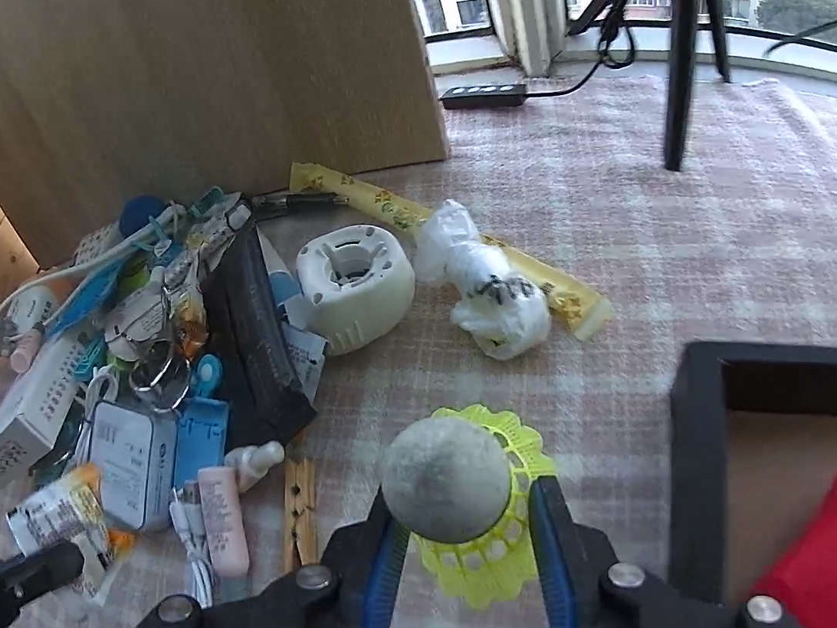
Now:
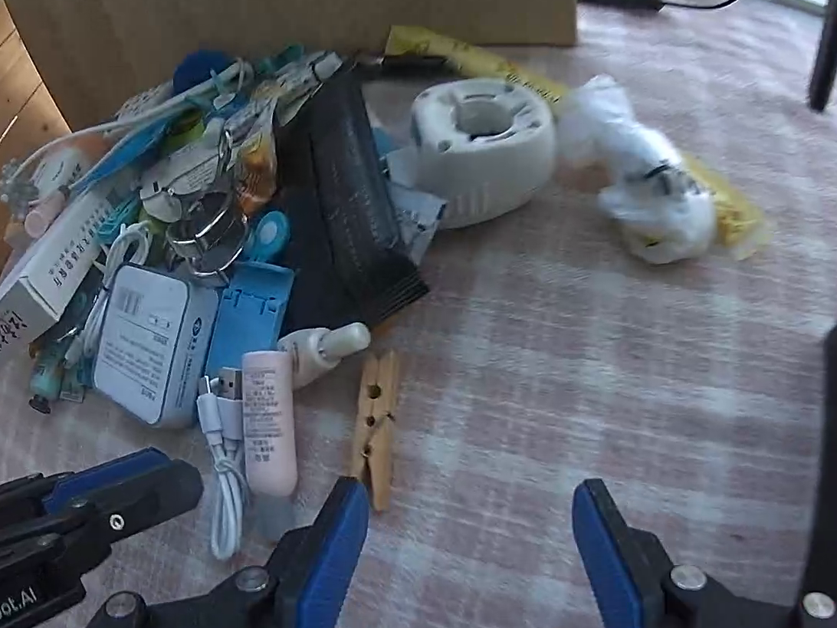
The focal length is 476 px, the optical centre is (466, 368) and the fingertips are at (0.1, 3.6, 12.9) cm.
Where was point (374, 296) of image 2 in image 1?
[283, 421]
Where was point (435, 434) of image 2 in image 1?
[345, 518]
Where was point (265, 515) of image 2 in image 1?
[228, 591]
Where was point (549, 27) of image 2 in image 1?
[421, 147]
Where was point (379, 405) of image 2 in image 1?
[300, 500]
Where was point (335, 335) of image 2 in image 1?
[260, 452]
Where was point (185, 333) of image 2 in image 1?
[154, 456]
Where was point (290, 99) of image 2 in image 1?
[212, 249]
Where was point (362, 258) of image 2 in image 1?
[271, 394]
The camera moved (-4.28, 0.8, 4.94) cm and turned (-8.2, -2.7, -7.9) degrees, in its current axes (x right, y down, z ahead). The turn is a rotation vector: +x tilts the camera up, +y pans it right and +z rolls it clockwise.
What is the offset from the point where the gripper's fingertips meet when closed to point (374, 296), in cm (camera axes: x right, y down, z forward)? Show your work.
Match in image 1: (283, 421)
Lens distortion: too large to triangulate
Depth by eye ~ 16.0 cm
Right of the camera = (x - centre x) * depth / focal length = (374 - 466) * 16.0 / 476 = -3.1 cm
Down from the camera = (y - centre y) * depth / focal length = (296 - 368) * 16.0 / 476 = -2.4 cm
Offset = (right, down, depth) - fingertips = (-3.1, -2.4, 16.0) - (0.1, 3.6, 12.9) = (-3.2, -6.0, 3.1) cm
Is that point where the fingertips would close? no
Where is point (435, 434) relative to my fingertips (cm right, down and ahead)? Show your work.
Match in image 1: (345, 518)
Lens distortion: too large to triangulate
Depth by eye ~ 17.2 cm
Right of the camera = (x - centre x) * depth / focal length = (435 - 466) * 17.2 / 476 = -1.1 cm
Down from the camera = (y - centre y) * depth / focal length = (434 - 368) * 17.2 / 476 = 2.4 cm
Offset = (right, down, depth) - fingertips = (-1.1, 2.4, 17.2) - (0.1, 3.6, 12.9) = (-1.2, -1.2, 4.3) cm
Is that point where the fingertips would close? no
